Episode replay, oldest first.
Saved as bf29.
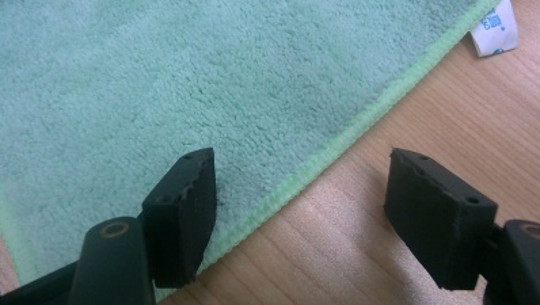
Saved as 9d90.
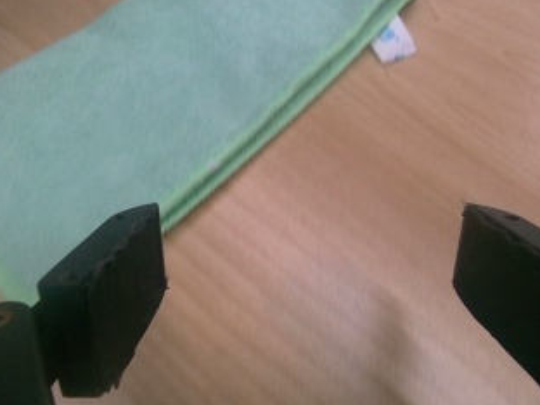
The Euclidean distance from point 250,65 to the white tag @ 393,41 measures 0.076 metres.
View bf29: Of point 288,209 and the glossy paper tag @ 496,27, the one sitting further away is the glossy paper tag @ 496,27.
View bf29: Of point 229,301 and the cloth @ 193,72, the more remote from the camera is the cloth @ 193,72.
